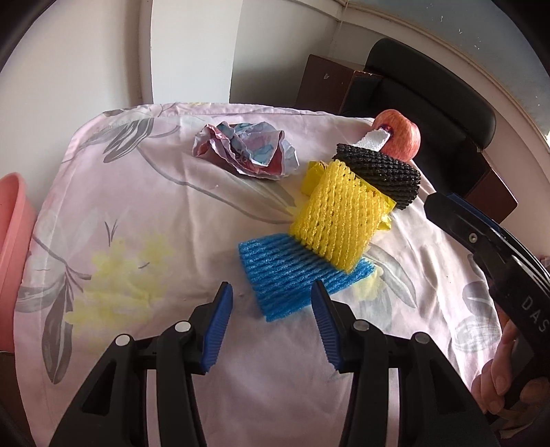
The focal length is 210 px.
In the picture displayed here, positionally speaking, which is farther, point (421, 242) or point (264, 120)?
point (264, 120)

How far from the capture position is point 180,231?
14.8 centimetres

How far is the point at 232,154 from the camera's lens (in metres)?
0.182

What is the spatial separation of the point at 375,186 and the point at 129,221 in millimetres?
228

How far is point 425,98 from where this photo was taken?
691 millimetres

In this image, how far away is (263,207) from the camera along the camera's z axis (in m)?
0.175

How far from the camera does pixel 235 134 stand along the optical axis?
19.0 centimetres

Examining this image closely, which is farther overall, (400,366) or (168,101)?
(168,101)

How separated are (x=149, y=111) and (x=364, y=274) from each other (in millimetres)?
317

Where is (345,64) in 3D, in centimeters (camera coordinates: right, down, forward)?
(26.4, -62.5, 56.3)

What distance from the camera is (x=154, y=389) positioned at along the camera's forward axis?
84 mm

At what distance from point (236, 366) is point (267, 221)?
10.9 cm

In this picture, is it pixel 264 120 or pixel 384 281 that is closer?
pixel 384 281

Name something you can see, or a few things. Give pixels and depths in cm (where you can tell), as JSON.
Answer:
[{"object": "pink bowl", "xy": [12, 234]}, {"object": "black net", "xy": [385, 172]}, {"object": "crumpled wrapper", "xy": [248, 151], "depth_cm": 18.5}, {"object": "blue net", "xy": [292, 272]}, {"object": "yellow bag", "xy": [311, 177], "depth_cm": 18.1}, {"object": "white foam strip", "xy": [375, 139], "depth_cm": 23.4}]

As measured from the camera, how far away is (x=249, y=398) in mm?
94

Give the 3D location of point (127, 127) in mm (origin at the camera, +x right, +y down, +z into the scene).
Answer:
(-190, -137, 200)

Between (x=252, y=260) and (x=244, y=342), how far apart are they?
2.02 inches

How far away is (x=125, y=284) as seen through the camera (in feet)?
0.380
